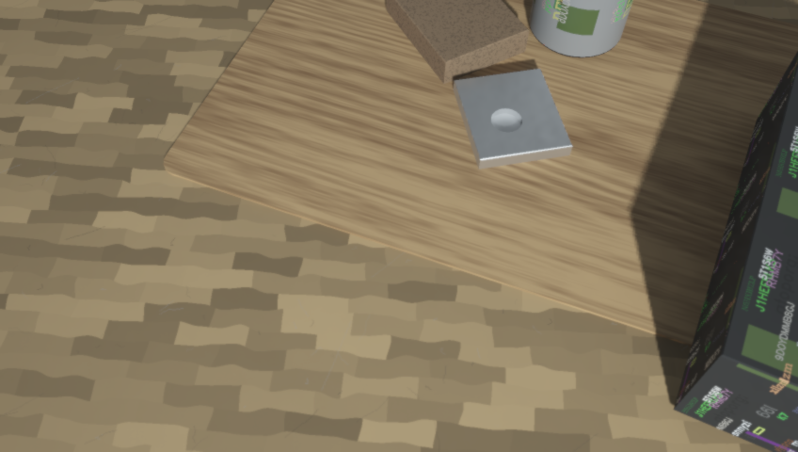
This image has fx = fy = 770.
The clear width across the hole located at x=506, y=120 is 2.2 centimeters.
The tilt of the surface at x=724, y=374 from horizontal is 90 deg.
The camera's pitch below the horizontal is 57 deg.
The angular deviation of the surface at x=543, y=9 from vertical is 0 deg.
